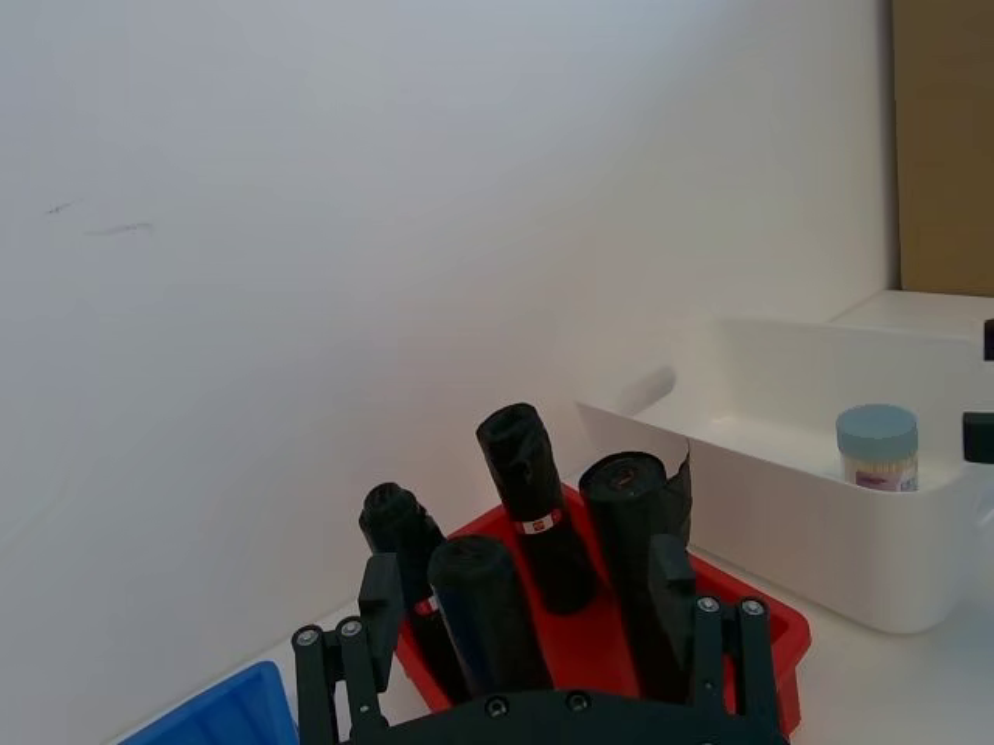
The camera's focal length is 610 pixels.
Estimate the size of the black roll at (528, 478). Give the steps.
Actual span ≈ 15.8 cm
Opposite edges: (501, 408), (578, 607)
Span in the image = √((578 - 501)² + (607 - 408)²) = 213 px
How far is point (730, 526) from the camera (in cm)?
42.5
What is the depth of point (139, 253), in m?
0.42
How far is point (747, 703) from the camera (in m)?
0.14
